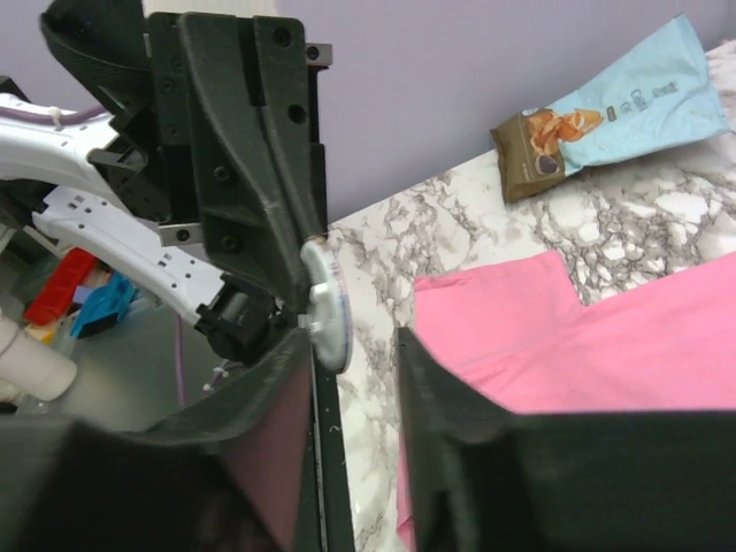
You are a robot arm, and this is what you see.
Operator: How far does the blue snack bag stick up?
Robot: It stands 3.8 inches high.
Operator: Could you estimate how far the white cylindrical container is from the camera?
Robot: About 28.7 inches from the camera.
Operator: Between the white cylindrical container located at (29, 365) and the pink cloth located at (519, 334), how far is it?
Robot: Best guess: 30.0 inches.
